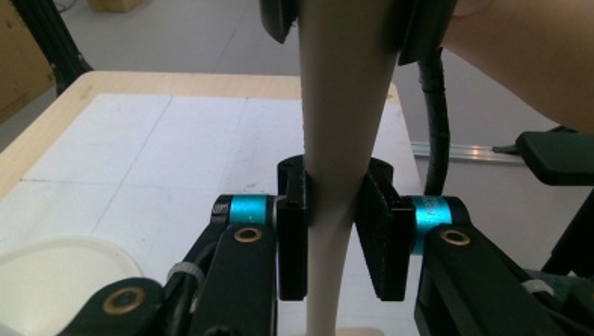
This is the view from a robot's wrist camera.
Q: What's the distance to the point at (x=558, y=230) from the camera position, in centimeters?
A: 113 centimeters
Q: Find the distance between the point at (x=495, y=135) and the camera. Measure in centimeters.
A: 149 centimeters
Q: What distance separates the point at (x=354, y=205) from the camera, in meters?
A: 0.10 meters
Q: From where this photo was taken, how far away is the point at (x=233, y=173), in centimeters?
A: 42 centimeters
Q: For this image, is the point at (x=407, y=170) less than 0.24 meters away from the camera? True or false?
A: false
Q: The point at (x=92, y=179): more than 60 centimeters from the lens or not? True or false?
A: false
